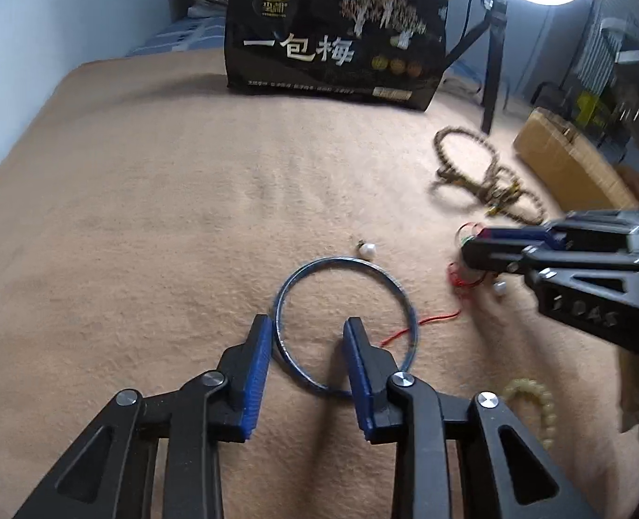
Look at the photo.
[request] What is the depth separation between the point at (265, 393) and the point at (371, 10), the farther of the two?
1) 177 millimeters 2) 98 millimeters
[reply] 2
[request] What is the depth separation between the point at (240, 189) and the point at (167, 38), the farther of the two?
1) 131 millimeters 2) 302 millimeters 3) 199 millimeters
[reply] 2
[request] What is the depth separation between the point at (115, 362) and the point at (399, 111), the farther of the two?
1) 342 millimeters 2) 180 millimeters
[reply] 2
[request] I want to know how far the point at (130, 122) is from the camera.
1) 425 millimeters 2) 198 millimeters
[reply] 2
[request] In three-dimensional space, how far apart are the point at (115, 362) and the point at (167, 38)?
1) 746 millimeters 2) 463 millimeters 3) 287 millimeters 4) 1203 millimeters
[reply] 1
[request] Find the distance between the point at (265, 393) and the point at (130, 122).
1) 249 millimeters 2) 512 millimeters
[reply] 1
